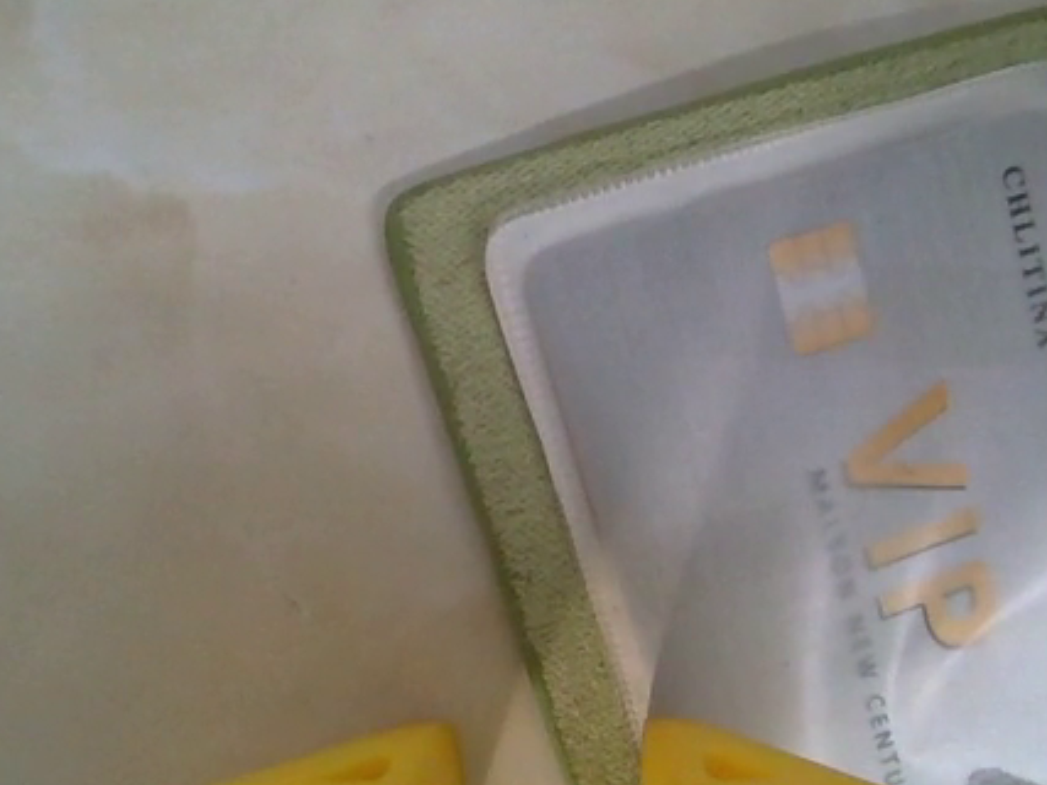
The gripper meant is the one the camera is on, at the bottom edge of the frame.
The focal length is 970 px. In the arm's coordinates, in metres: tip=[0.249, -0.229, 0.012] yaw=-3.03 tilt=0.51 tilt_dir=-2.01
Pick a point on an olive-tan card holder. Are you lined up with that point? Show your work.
Olive-tan card holder: pixel (503, 479)
Where the gripper would land: (542, 759)
Offset right in the image ≈ -0.004 m
Offset up in the image ≈ 0.028 m
Image right, in the arm's axes = (cos(yaw), sin(yaw)) = (cos(-3.03), sin(-3.03)) = (-0.994, -0.111)
Image up, in the arm's axes = (-sin(yaw), cos(yaw)) = (0.111, -0.994)
Move = offset right × image right + offset up × image up = -0.004 × (-0.994, -0.111) + 0.028 × (0.111, -0.994) = (0.007, -0.027) m
Target = tip + move = (0.249, -0.229) + (0.007, -0.027) = (0.256, -0.256) m
Distance to move = √(0.007² + (-0.027)²) = 0.028 m
Lined up (within 0.02 m)? 0.028 ≥ 0.02, so no
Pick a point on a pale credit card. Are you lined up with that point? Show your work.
Pale credit card: pixel (874, 479)
Where the gripper would land: (542, 759)
Offset right in the image ≈ 0.035 m
Offset up in the image ≈ 0.027 m
Image right, in the arm's axes = (cos(yaw), sin(yaw)) = (cos(-3.03), sin(-3.03)) = (-0.994, -0.111)
Image up, in the arm's axes = (-sin(yaw), cos(yaw)) = (0.111, -0.994)
Move = offset right × image right + offset up × image up = 0.035 × (-0.994, -0.111) + 0.027 × (0.111, -0.994) = (-0.032, -0.031) m
Target = tip + move = (0.249, -0.229) + (-0.032, -0.031) = (0.217, -0.260) m
Distance to move = √((-0.032)² + (-0.031)²) = 0.045 m
Lined up (within 0.02 m)? 0.045 ≥ 0.02, so no
